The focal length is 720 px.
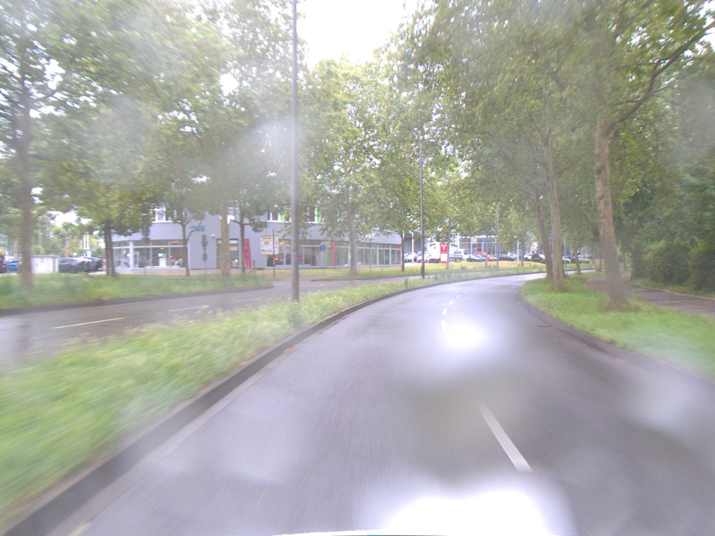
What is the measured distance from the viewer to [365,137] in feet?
221

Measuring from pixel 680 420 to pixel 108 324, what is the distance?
14.3m

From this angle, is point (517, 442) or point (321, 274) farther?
point (321, 274)

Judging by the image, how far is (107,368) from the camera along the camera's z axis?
27.3 ft

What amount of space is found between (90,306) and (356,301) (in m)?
8.75

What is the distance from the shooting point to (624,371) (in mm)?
10949

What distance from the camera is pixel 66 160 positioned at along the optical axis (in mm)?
25124

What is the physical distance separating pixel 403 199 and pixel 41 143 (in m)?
45.8

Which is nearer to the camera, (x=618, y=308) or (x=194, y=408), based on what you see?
(x=194, y=408)

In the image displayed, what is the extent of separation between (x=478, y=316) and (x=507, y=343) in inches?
312

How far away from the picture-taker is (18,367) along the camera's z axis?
7443 millimetres

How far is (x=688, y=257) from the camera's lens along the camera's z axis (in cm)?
3954

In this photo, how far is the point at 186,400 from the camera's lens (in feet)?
23.9

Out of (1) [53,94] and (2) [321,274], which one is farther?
(2) [321,274]

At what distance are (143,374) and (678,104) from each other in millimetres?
20644

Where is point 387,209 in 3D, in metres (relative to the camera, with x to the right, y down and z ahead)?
(2.97, -5.47, 70.51)

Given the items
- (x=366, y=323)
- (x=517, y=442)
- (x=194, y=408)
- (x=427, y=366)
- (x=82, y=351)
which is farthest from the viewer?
(x=366, y=323)

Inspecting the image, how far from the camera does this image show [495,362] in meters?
11.9

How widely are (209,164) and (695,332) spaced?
27883mm

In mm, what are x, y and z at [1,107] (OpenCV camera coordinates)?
(-11168, -4812, 23105)

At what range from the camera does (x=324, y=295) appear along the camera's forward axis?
25391 millimetres

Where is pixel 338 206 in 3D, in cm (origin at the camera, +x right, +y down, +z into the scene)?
(-159, -507, 6227)

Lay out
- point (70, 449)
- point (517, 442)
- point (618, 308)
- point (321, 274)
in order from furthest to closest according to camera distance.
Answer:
point (321, 274) → point (618, 308) → point (517, 442) → point (70, 449)
